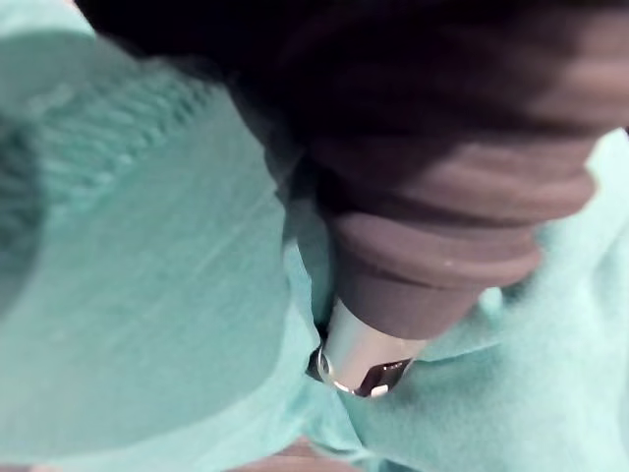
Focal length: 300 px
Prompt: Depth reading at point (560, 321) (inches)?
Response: 3.2 in

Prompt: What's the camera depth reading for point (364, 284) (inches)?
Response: 3.0 in

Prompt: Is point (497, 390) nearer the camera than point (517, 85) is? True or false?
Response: false

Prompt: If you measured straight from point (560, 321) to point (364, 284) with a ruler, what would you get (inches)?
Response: 2.2 in

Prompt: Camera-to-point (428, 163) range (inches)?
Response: 2.4 in

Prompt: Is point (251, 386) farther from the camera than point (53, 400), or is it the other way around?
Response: point (251, 386)

